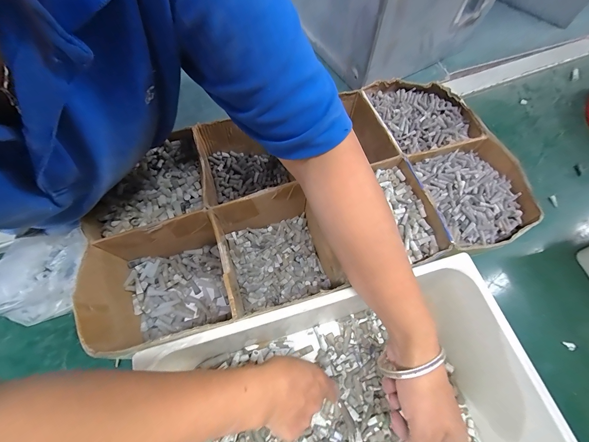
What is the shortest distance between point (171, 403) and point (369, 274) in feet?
0.61

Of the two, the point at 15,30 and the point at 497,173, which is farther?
the point at 497,173

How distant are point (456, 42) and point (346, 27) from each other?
267mm

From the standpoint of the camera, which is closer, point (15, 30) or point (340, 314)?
point (15, 30)

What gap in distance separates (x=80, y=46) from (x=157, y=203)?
0.656 feet

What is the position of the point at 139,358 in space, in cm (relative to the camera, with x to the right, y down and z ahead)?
(-14.5, 12.9, 24.7)

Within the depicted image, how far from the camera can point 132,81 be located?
0.18 meters

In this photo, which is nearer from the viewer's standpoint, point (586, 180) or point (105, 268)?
point (105, 268)

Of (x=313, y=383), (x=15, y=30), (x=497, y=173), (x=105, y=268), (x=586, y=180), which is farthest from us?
(x=586, y=180)

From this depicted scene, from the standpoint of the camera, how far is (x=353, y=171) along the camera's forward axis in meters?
0.22

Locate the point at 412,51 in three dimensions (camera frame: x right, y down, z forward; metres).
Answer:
(0.226, -0.324, 0.508)

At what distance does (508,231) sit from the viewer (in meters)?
0.32

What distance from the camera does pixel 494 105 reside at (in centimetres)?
54.7

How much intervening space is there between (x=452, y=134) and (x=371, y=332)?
30.0 centimetres

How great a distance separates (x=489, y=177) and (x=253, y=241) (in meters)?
0.32

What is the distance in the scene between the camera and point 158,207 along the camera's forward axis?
0.33 metres

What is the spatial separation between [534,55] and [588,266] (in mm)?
468

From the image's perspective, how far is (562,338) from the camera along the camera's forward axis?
1.193 ft

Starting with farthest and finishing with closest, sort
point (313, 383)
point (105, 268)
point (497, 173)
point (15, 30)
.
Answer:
point (497, 173)
point (105, 268)
point (313, 383)
point (15, 30)

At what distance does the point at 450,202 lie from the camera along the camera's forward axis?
0.33 m

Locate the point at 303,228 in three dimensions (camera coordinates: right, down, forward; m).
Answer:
(0.014, 0.011, 0.394)

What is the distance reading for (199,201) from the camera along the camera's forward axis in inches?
12.86

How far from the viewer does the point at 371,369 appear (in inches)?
13.33
